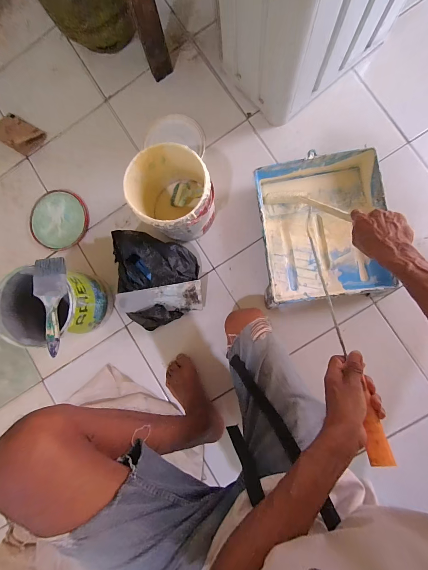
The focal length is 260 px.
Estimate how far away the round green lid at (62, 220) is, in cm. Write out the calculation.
Edge pixels: (59, 189), (59, 250)
True span across the line of sight ≈ 17.8 cm
Span in the image = 250 - 189 = 61 px
Depth = focal length * true span / span in the image = 260 * 17.8 / 61 = 75.9 cm
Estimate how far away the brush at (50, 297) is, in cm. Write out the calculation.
Edge pixels: (49, 257), (54, 357)
True span across the line of sight ≈ 21.3 cm
Span in the image = sqrt((54 - 49)^2 + (357 - 257)^2) = 100 px
Depth = focal length * true span / span in the image = 260 * 21.3 / 100 = 55.4 cm
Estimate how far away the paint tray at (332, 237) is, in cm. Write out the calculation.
Edge pixels: (314, 155), (336, 296)
True span across the line of sight ≈ 36.0 cm
Span in the image = sqrt((336 - 314)^2 + (296 - 155)^2) = 143 px
Depth = focal length * true span / span in the image = 260 * 36.0 / 143 = 65.5 cm
